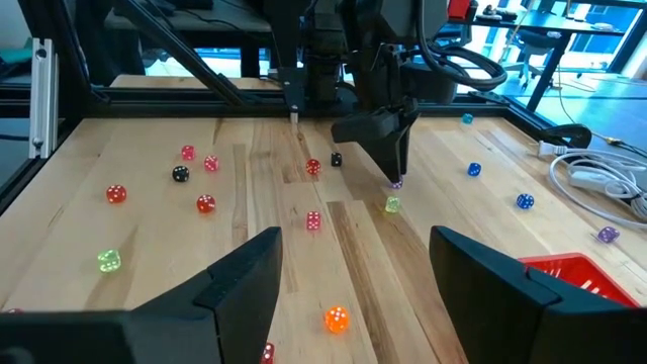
As the image shows it, is the red die at (313, 166) left or right of the green die at (108, 257)?
A. left
B. right
B. right
Is the red basket at (571, 267) located right or left of the gripper in the camera view?
A. right
B. left
A. right
If you use the green die at (108, 257) as a reference, is the dice at (336, 157) on the left or the right in the photo?
A. left
B. right
B. right
